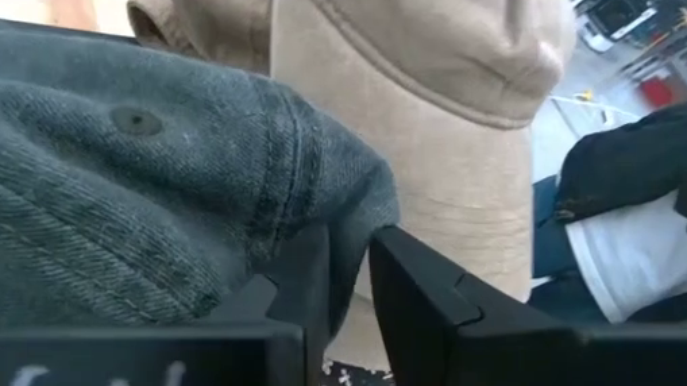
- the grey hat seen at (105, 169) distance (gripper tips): 6.4 cm.
